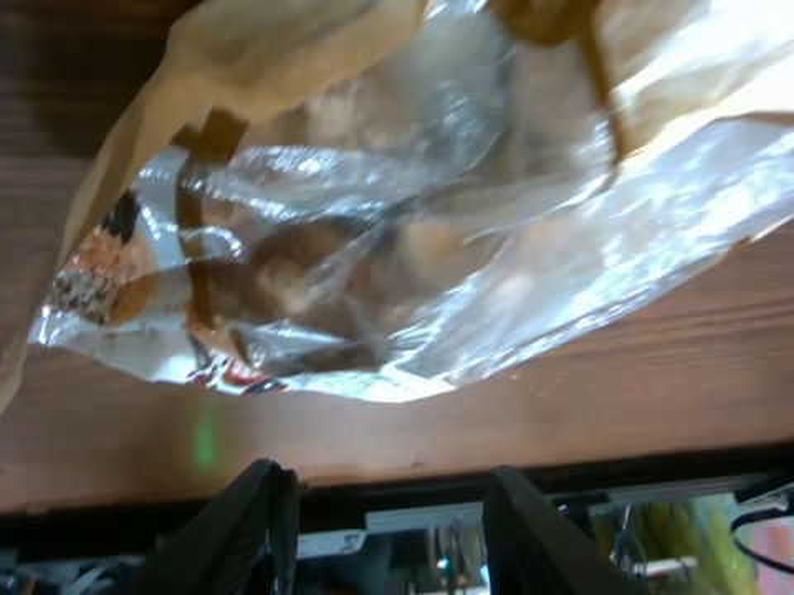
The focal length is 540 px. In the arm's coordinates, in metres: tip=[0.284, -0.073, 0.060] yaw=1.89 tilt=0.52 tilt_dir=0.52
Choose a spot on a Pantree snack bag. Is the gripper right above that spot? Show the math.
Pantree snack bag: pixel (377, 230)
Where the gripper would land: (365, 345)
Offset right in the image ≈ 0.004 m
Offset up in the image ≈ 0.019 m
Image right, in the arm's axes = (cos(yaw), sin(yaw)) = (cos(1.89), sin(1.89)) = (-0.314, 0.949)
Image up, in the arm's axes = (-sin(yaw), cos(yaw)) = (-0.949, -0.314)
Move = offset right × image right + offset up × image up = 0.004 × (-0.314, 0.949) + 0.019 × (-0.949, -0.314) = (-0.019, -0.002) m
Goal = tip + move = (0.284, -0.073) + (-0.019, -0.002) = (0.265, -0.075) m
Length of the move = √((-0.019)² + (-0.002)²) = 0.019 m
Lined up (within 0.02 m)? 0.019 < 0.02, so yes
